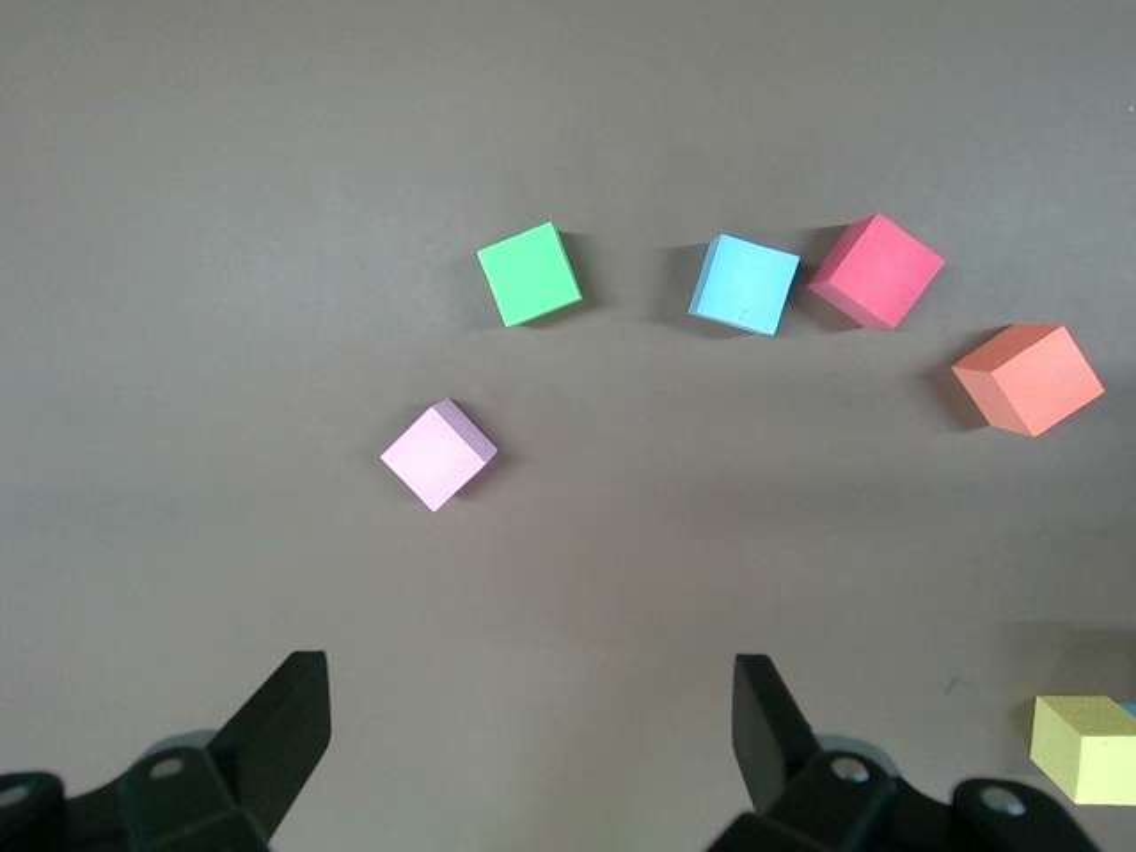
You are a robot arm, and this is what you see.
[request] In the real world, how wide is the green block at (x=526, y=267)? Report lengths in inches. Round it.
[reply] Around 2 inches across.
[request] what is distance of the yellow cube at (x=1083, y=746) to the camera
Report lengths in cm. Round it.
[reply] It's about 55 centimeters away.
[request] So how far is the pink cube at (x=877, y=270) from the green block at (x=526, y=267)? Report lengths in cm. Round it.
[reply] They're about 26 centimeters apart.
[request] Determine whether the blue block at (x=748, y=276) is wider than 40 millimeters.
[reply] yes
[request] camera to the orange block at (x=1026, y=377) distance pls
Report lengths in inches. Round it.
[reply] I'd estimate 20 inches.
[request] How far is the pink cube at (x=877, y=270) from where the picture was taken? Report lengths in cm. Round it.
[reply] I'd estimate 50 centimeters.
